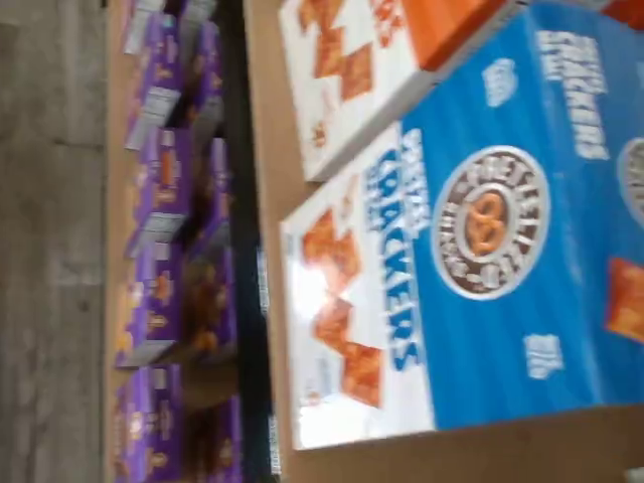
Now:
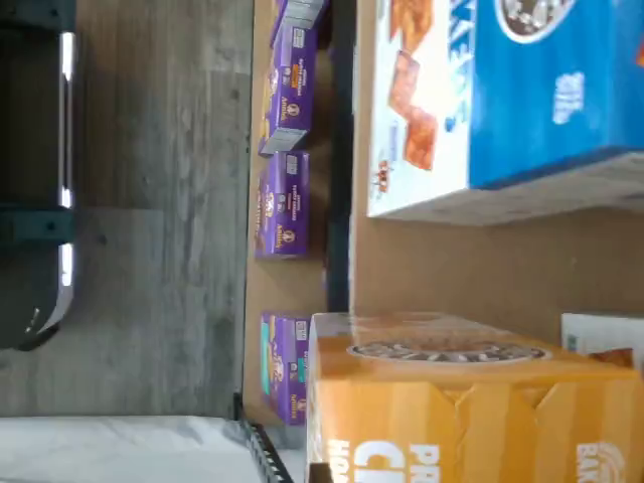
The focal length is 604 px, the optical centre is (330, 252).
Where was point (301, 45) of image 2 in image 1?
[166, 258]
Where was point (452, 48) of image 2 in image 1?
[389, 294]
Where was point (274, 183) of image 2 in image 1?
[139, 401]
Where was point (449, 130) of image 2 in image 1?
[399, 369]
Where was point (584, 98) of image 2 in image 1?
[562, 358]
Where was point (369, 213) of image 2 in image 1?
[299, 447]
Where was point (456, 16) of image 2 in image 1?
[389, 267]
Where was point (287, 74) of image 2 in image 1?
[152, 287]
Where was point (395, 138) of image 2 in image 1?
[327, 371]
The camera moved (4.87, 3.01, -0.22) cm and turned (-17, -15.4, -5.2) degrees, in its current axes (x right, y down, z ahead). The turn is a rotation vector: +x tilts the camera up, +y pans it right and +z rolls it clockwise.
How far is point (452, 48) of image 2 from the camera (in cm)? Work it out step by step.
Same point in image 1: (389, 294)
Lens distortion: small
With the camera's turn undone = (389, 294) rotated by (17, 15.4, 5.2) degrees = (570, 122)
Parallax in x = 570 - 452 = 118 px
Pixels from centre = 570 - 330 = 240 px
Depth = (focal length × move right - pixels from centre × move ahead) / parallax = (604 × 4.87 - 240 × (-0.22)) / 118 = (2941.48 - (-52.8)) / 118 = 2994.28 / 118 = 25.4 cm
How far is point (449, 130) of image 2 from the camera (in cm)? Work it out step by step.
Same point in image 1: (399, 369)
Lens distortion: small
With the camera's turn undone = (399, 369) rotated by (17, 15.4, 5.2) degrees = (568, 203)
Parallax in x = 568 - 449 = 119 px
Pixels from centre = 568 - 330 = 238 px
Depth = (focal length × move right - pixels from centre × move ahead) / parallax = (604 × 4.87 - 238 × (-0.22)) / 119 = (2941.48 - (-52.36)) / 119 = 2993.84 / 119 = 25.2 cm
